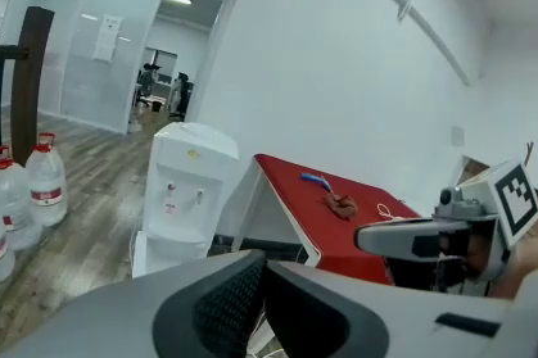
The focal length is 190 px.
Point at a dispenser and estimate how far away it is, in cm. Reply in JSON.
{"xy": [189, 190], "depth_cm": 70.4}
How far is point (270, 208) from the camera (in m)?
1.367
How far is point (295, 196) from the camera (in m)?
0.761
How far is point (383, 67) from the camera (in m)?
1.135
